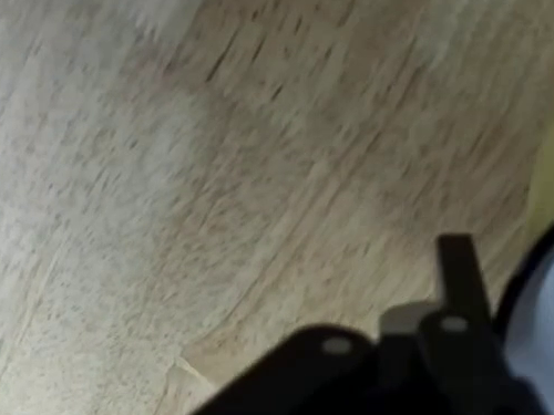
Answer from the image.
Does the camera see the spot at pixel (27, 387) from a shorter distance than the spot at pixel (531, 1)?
Nope.
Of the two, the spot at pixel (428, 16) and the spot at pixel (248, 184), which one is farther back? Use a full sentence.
Comparing the spot at pixel (428, 16) with the spot at pixel (248, 184), the object at greater depth is the spot at pixel (248, 184).
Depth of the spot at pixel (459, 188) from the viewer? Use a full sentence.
The spot at pixel (459, 188) sits 9 inches from the camera.
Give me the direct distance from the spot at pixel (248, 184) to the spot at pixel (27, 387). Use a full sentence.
Measured in 3D, the distance from the spot at pixel (248, 184) to the spot at pixel (27, 387) is 5 inches.
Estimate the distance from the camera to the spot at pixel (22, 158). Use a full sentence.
The estimated depth of the spot at pixel (22, 158) from the camera is 11 inches.
